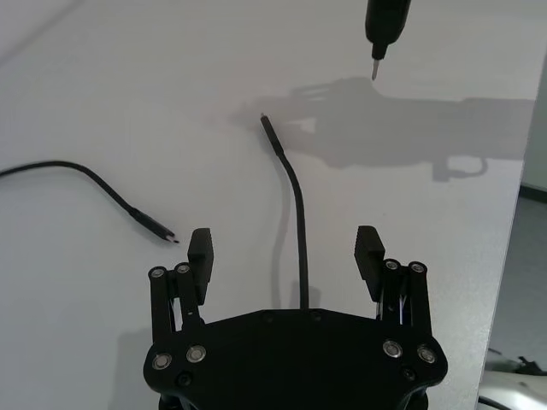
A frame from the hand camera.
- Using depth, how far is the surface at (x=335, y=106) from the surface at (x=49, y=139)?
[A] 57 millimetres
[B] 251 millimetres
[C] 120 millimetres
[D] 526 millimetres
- B
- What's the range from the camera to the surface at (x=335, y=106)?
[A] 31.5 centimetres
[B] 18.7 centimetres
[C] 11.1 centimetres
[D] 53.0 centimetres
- A
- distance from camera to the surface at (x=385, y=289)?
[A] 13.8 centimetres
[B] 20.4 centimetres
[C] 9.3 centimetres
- A
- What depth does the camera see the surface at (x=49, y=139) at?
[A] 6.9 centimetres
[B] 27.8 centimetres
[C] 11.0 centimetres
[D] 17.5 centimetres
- B
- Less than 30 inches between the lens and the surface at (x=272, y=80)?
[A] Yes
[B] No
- A
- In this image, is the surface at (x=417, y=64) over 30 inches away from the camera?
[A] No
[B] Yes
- A
